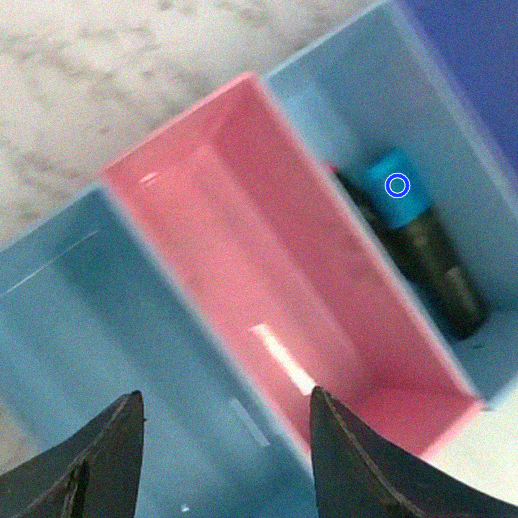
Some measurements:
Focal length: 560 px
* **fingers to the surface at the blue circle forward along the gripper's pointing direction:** 6.0 in
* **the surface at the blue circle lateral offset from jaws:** Right: 3.3 in
